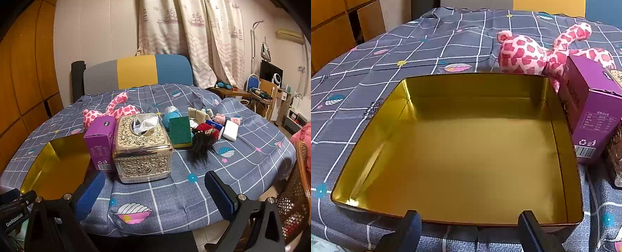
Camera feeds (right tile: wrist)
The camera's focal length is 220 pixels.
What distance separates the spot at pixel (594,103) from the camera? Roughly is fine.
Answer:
roughly 0.21 meters
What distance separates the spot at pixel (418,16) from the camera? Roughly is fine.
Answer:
roughly 1.14 meters
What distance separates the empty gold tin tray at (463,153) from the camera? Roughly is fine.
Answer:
roughly 0.30 meters
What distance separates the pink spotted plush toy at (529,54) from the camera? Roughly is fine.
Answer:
roughly 0.37 meters
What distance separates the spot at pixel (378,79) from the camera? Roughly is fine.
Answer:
roughly 0.53 meters
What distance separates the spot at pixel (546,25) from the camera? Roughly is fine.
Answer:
roughly 0.76 meters
